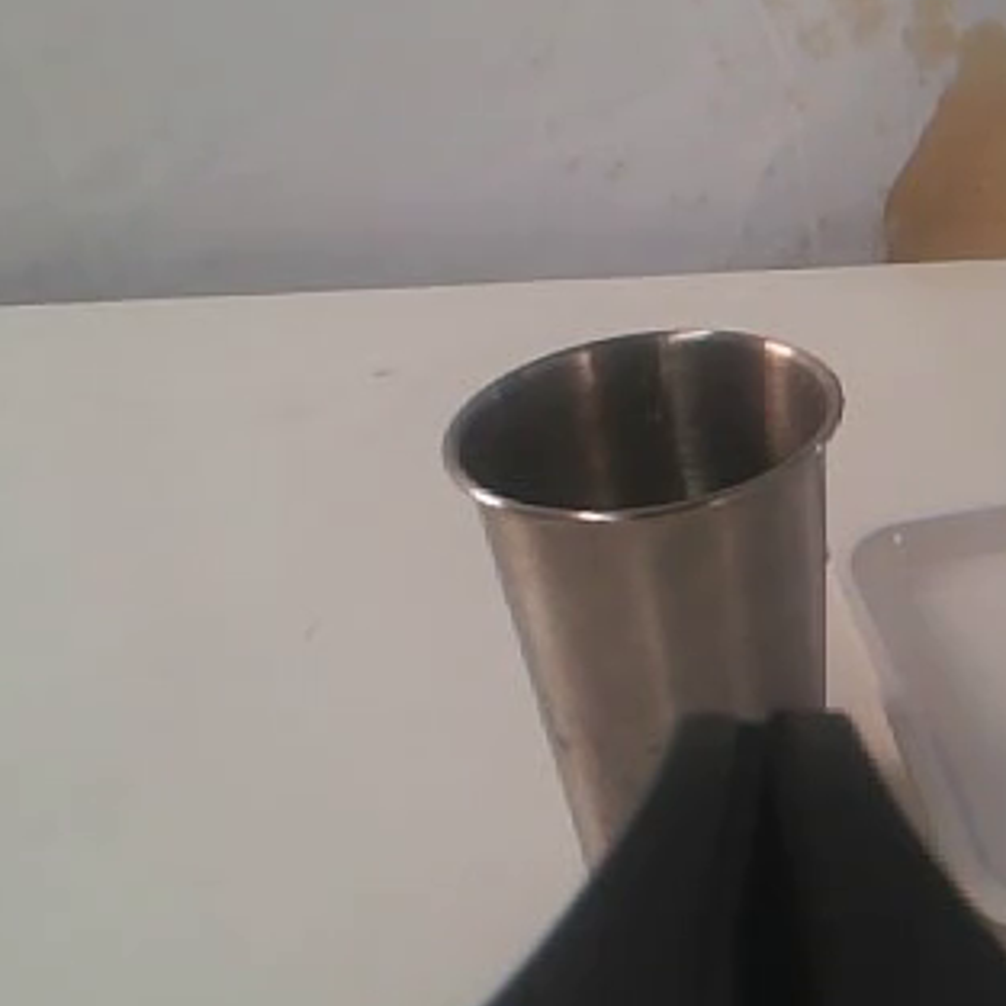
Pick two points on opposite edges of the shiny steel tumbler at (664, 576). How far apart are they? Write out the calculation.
True size ~ 7.0 cm
Edge pixels: (514, 629), (823, 520)
Size in pixels = sqrt((823 - 514)**2 + (629 - 520)**2) = 328 px
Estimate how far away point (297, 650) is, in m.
0.467
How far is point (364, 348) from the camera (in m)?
0.661
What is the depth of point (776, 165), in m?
0.725
